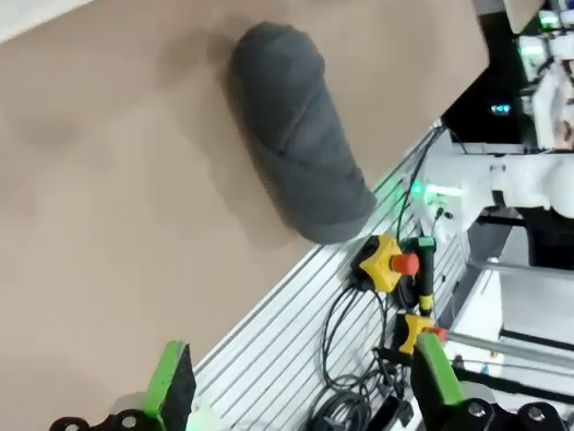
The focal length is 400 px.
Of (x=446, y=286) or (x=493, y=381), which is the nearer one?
(x=493, y=381)

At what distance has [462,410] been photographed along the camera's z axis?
3.53 inches

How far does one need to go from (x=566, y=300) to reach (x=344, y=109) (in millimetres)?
2597

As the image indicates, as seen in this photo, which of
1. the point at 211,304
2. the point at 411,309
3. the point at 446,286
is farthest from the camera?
the point at 446,286

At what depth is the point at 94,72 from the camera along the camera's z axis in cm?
26.2

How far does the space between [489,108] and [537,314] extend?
1.421 metres

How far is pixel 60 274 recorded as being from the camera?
25.3cm

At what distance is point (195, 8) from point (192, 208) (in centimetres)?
18.0

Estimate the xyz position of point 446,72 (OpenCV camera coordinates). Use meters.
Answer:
(0.278, -0.254, 0.626)

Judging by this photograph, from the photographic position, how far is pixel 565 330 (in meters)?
2.084

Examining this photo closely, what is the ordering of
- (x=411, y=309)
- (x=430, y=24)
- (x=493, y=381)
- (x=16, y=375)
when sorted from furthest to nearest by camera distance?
1. (x=411, y=309)
2. (x=430, y=24)
3. (x=493, y=381)
4. (x=16, y=375)

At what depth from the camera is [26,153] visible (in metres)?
0.233

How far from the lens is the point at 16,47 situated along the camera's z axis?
0.716 ft

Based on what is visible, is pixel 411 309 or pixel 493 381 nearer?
pixel 493 381

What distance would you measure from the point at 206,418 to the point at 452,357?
0.706m

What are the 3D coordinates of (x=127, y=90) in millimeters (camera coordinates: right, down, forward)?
(-124, -98, 281)

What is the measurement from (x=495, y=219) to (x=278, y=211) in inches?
95.82

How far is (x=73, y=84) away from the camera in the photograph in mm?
252

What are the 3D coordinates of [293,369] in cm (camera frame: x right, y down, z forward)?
(0.9, 25.1, 61.5)

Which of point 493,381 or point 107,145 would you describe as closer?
point 107,145

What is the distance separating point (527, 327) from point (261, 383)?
8.057ft

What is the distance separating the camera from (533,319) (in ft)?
7.485

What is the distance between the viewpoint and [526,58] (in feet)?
4.533
